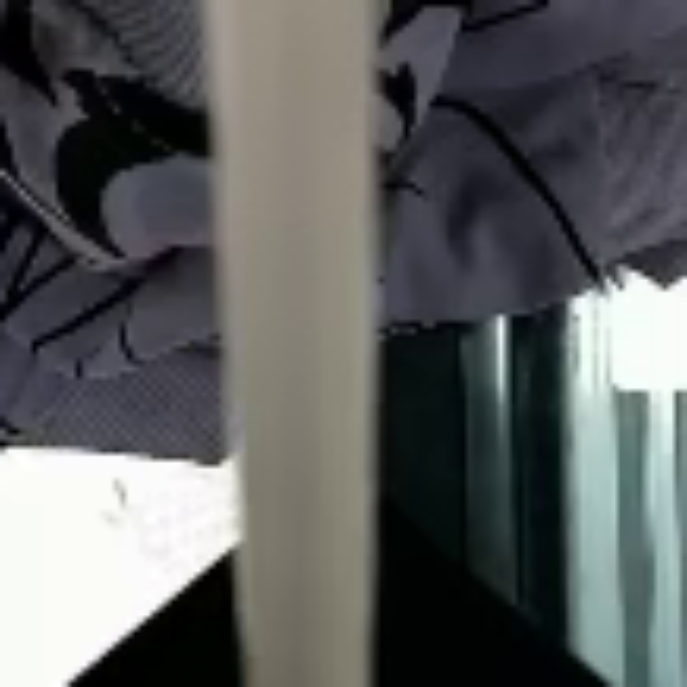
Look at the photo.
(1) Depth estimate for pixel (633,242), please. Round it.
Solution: 0.37 m
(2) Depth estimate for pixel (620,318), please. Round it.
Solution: 0.38 m
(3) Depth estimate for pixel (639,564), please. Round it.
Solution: 0.38 m
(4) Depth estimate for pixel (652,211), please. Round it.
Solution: 0.37 m
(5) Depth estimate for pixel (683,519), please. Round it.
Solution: 0.39 m
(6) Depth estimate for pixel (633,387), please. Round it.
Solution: 0.38 m
